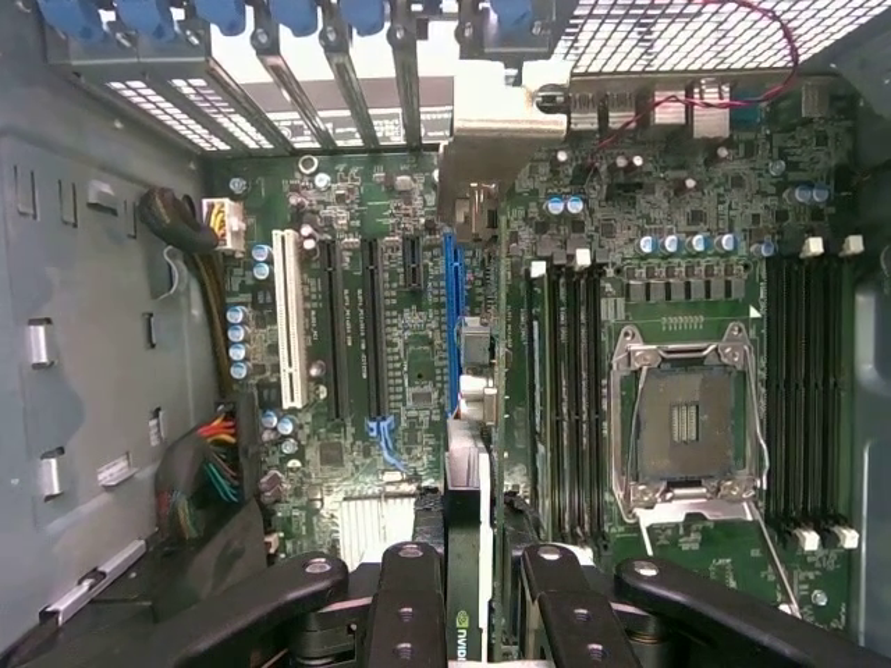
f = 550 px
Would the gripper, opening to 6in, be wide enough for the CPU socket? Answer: Yes.
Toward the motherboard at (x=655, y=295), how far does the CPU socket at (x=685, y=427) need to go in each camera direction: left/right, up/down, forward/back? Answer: Left by 0.7in, up by 2.7in and back by 0.3in.
